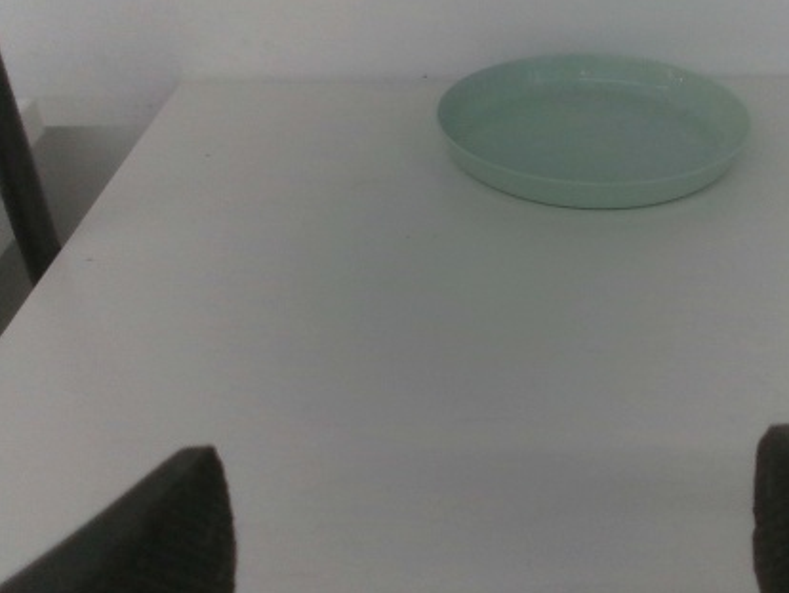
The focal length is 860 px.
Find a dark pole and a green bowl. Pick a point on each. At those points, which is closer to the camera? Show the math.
Dark pole: at (0, 149), depth ≈ 40.7 cm
Green bowl: at (580, 130), depth ≈ 54.7 cm
Comparison: 40.7 < 54.7
Closer: dark pole
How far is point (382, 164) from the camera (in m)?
0.516
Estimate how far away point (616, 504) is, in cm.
29.5
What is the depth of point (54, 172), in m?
0.676
